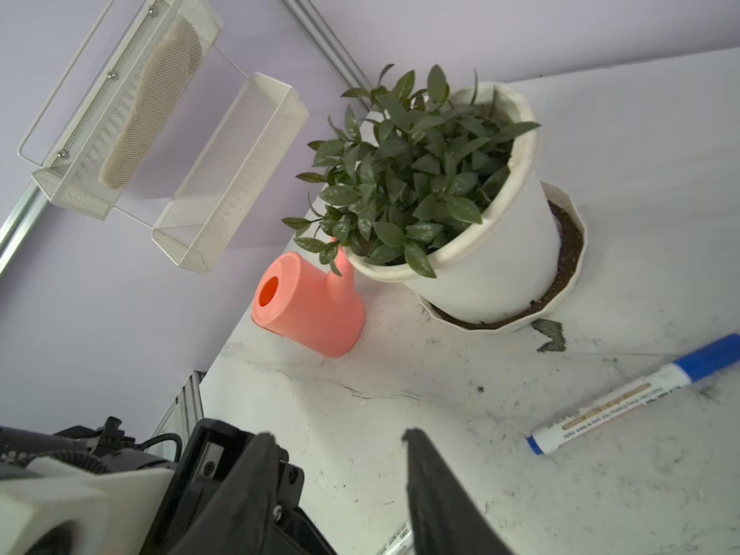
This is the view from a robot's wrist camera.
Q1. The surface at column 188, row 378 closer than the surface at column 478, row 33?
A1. No.

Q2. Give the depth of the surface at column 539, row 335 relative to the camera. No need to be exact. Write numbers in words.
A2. Twenty-nine centimetres.

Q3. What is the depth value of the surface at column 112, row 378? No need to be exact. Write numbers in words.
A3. Sixty centimetres.

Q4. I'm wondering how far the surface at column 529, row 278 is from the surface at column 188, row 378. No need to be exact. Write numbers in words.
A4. Seventy-four centimetres.

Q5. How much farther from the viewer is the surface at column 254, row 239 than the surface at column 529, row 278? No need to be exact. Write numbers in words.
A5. Forty-one centimetres.

